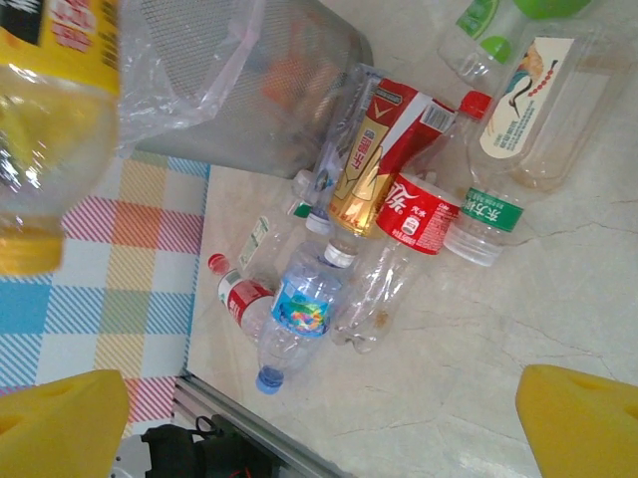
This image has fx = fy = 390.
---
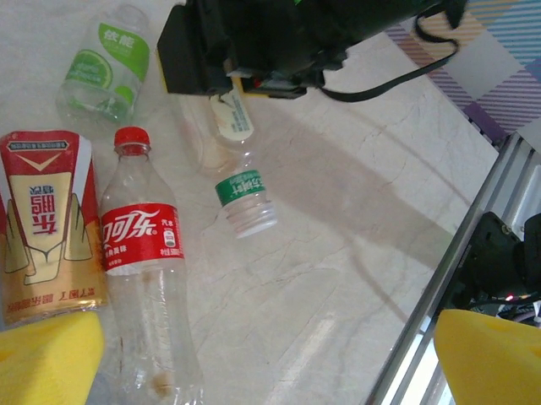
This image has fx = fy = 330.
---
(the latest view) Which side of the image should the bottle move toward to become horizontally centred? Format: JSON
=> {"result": "right"}
